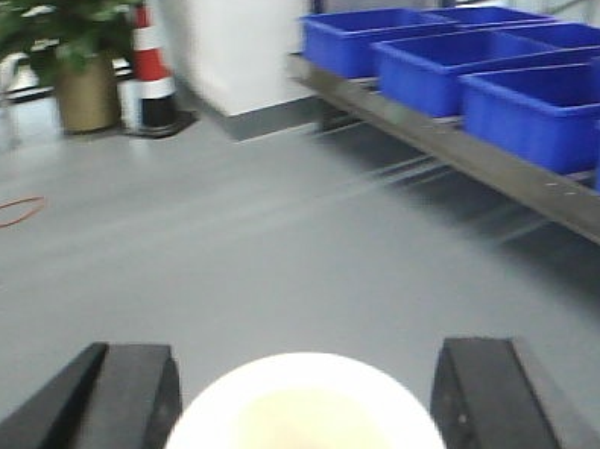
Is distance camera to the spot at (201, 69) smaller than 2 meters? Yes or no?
no
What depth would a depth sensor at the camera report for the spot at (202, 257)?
The z-distance from the camera to the spot at (202, 257) is 2.17 meters.
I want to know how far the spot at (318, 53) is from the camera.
The spot at (318, 53) has a depth from the camera of 2.53 meters.
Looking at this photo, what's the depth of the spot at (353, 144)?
Relative to the camera, the spot at (353, 144) sits at a depth of 2.79 meters.
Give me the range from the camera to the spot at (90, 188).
Seen from the camera, the spot at (90, 188) lies at a depth of 2.63 meters.
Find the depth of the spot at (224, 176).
As far as I can tell, the spot at (224, 176) is 2.64 meters from the camera.
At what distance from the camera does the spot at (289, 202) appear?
From where the picture was taken, the spot at (289, 202) is about 2.42 meters away.
